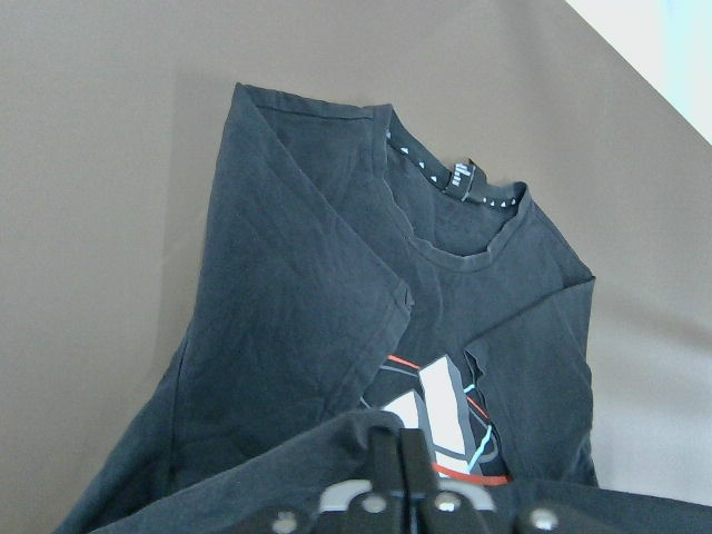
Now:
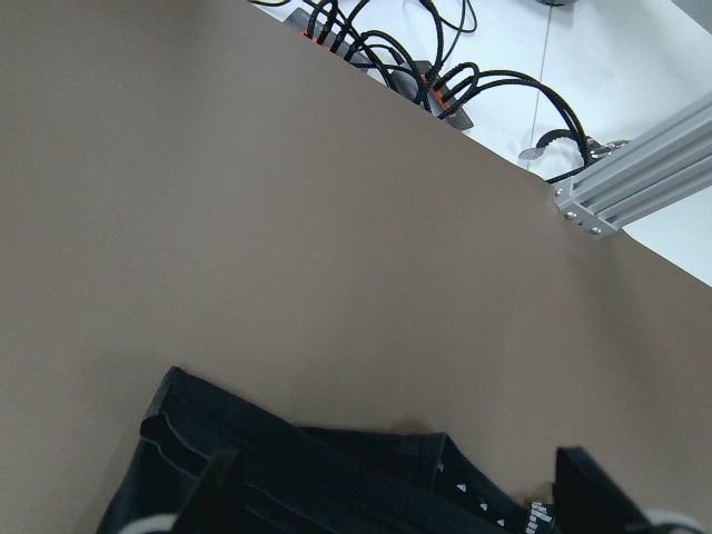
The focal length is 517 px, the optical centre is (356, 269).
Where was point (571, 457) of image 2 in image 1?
on the gripper
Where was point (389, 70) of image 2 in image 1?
out of view
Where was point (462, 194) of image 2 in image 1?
out of view
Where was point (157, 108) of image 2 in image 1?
out of view
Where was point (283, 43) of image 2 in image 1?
out of view
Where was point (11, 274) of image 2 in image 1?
out of view
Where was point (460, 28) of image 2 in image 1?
out of view
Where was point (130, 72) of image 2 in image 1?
out of view
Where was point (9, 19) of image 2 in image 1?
out of view
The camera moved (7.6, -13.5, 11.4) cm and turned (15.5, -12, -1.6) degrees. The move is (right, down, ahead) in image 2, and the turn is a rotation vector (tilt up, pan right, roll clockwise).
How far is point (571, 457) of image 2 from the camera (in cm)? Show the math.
In image 1: it moves with the camera, so can't triangulate
Depth by eye ≈ 13.1 cm
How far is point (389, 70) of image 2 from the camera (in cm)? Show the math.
In image 1: out of view, so can't triangulate
Depth by eye ≈ 56.2 cm
